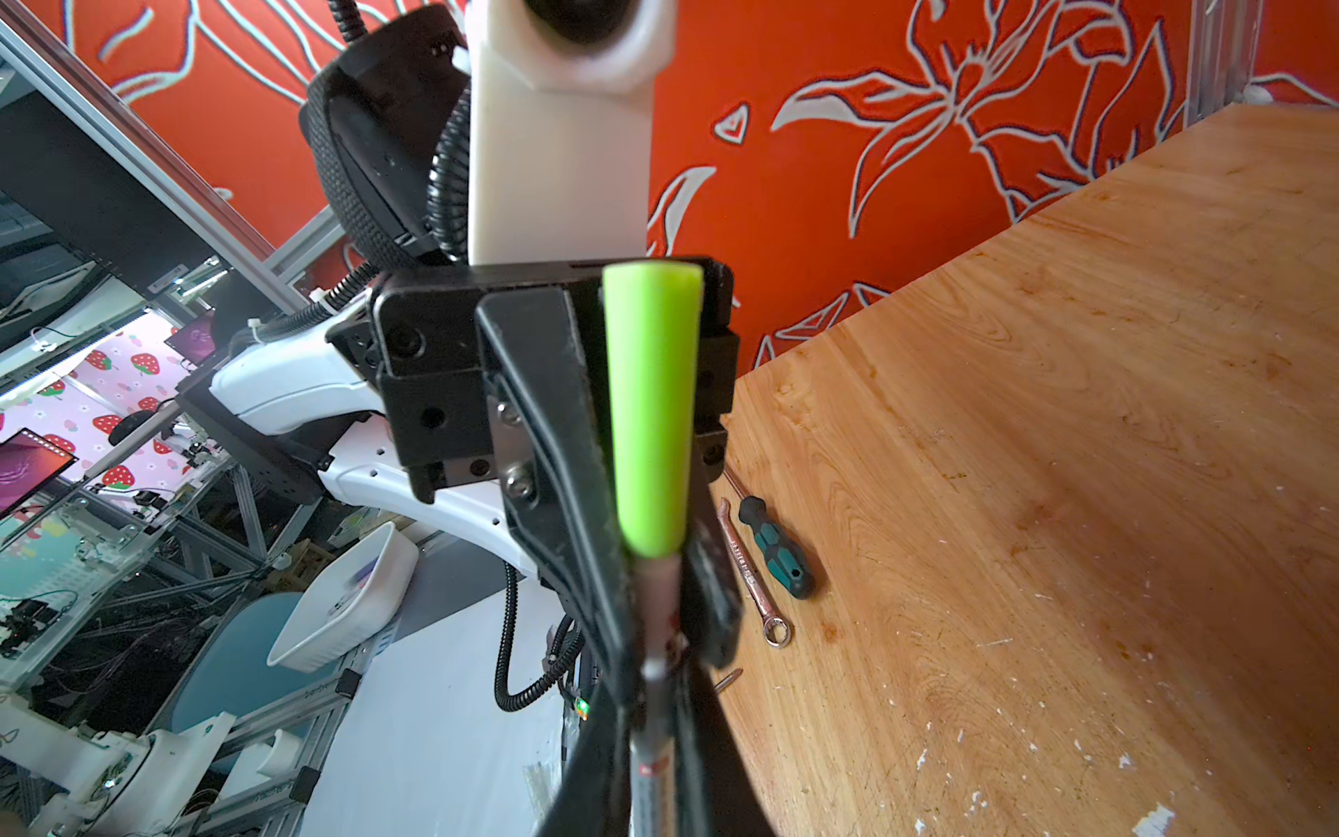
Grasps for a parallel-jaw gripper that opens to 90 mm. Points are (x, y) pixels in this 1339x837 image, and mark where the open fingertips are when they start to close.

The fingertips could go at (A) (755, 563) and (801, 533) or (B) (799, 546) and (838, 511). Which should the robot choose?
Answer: A

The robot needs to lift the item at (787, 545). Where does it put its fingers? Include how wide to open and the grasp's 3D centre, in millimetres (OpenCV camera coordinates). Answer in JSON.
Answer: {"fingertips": [[757, 564], [800, 534]], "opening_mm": 47, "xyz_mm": [114, 124, 428]}

